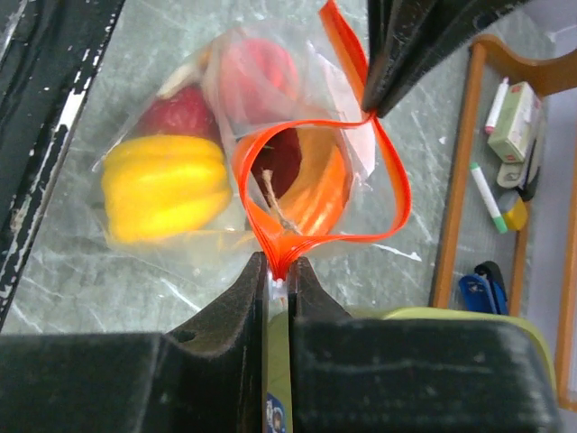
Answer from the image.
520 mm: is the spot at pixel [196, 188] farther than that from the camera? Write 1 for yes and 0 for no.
0
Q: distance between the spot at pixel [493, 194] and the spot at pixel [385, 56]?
Roughly 493 mm in a straight line.
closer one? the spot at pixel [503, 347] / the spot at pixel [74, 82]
The spot at pixel [503, 347], I think.
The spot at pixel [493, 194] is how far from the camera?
About 594 mm.
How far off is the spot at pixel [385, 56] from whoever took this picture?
Its depth is about 185 mm.
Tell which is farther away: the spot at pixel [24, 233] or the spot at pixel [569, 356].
The farther one is the spot at pixel [569, 356].
